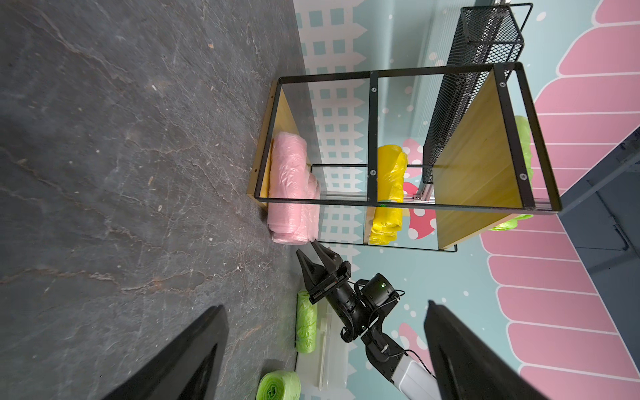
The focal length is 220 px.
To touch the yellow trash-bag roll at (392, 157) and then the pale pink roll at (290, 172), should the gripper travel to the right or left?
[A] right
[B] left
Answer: B
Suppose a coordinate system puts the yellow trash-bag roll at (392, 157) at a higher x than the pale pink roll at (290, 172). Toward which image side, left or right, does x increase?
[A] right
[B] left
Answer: A
